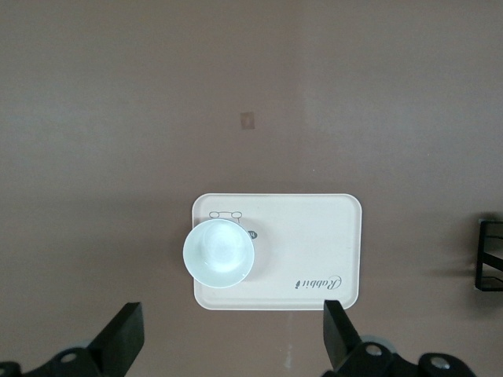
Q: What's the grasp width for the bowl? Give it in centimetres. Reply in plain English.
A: Best guess: 11.9 centimeters.
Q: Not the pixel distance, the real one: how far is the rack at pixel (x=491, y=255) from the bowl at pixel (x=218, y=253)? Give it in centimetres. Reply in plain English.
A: 48.2 centimeters or so.
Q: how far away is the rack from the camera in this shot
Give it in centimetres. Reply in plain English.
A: Somewhere near 53.2 centimeters.
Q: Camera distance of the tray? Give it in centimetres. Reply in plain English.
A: That's 56.0 centimeters.
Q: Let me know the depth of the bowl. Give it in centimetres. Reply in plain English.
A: Depth: 55.0 centimeters.
